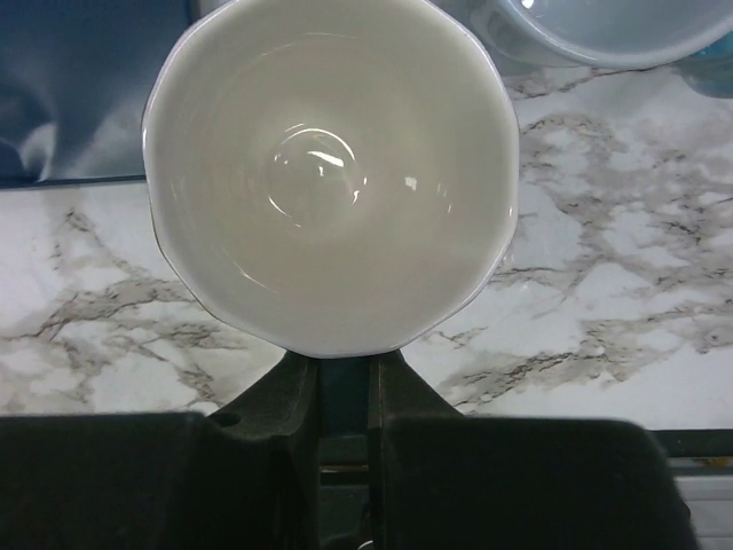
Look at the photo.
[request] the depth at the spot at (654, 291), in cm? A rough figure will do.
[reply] 23
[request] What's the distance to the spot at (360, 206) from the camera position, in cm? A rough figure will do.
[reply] 13
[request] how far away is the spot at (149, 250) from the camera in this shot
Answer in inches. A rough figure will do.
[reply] 9
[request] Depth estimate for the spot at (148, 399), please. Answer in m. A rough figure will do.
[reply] 0.25
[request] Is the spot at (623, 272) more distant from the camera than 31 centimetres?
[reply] no
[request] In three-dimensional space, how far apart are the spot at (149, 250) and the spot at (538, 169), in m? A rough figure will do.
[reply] 0.19
